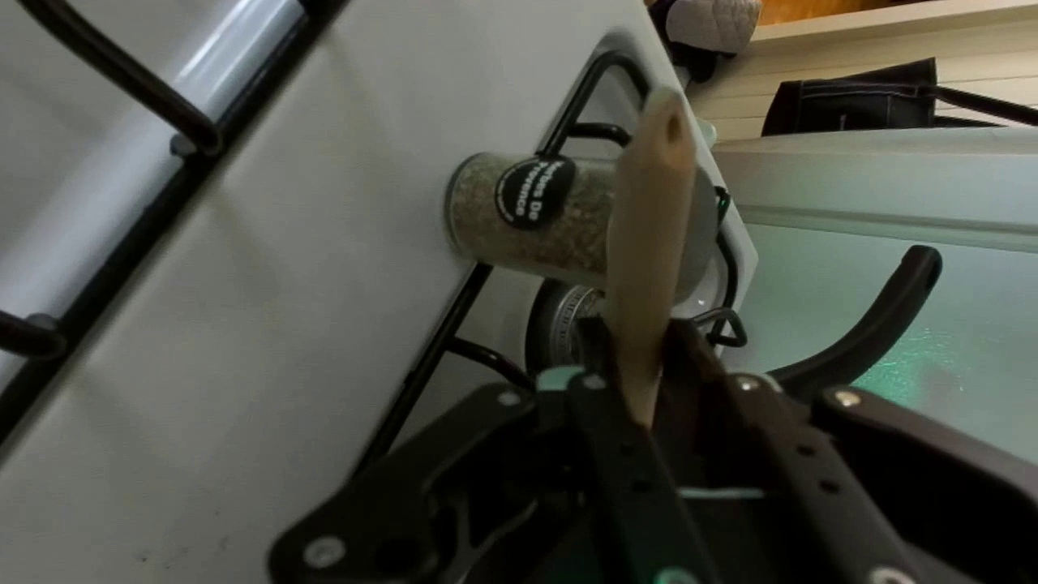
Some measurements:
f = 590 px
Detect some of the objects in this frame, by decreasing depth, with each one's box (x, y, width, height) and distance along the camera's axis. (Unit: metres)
1. black fabric bag: [761, 58, 277, 78], 1.256 m
2. black curved handle: [770, 245, 172, 157], 0.352 m
3. glass spice jar: [446, 152, 271, 148], 0.190 m
4. black curved handle: [0, 311, 66, 48], 0.121 m
5. black curved handle: [18, 0, 204, 156], 0.121 m

